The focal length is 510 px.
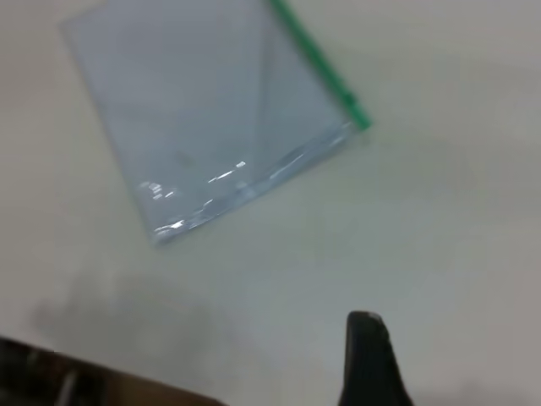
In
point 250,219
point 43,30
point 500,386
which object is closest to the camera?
point 500,386

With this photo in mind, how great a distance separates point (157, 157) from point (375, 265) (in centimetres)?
24.3

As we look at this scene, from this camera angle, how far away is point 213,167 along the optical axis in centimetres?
50.9

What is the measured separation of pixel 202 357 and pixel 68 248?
0.179m

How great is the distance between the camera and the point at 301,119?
50.7cm

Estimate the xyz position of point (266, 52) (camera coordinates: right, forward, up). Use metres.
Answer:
(0.001, 0.541, 0.162)

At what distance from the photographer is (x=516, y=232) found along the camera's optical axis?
0.435 meters

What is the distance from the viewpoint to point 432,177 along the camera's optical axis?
1.523 ft

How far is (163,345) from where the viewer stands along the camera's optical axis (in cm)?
46.4

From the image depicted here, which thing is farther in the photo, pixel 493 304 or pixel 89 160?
pixel 89 160

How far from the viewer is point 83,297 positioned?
1.624 ft

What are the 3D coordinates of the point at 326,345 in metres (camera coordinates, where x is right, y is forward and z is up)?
(0.051, 0.435, -0.117)

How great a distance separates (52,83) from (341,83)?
32.7 centimetres

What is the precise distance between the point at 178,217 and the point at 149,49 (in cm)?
20.5

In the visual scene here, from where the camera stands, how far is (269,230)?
47.8 centimetres

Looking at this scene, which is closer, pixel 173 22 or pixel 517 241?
pixel 517 241

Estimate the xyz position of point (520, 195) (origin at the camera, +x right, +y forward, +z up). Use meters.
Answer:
(0.218, 0.444, 0.010)

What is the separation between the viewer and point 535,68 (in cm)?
48.0

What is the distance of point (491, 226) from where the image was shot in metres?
0.440

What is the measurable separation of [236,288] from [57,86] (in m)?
0.320

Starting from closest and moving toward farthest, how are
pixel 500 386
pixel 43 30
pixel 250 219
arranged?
pixel 500 386 < pixel 250 219 < pixel 43 30

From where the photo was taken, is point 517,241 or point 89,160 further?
point 89,160

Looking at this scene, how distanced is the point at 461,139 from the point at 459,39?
0.108 meters
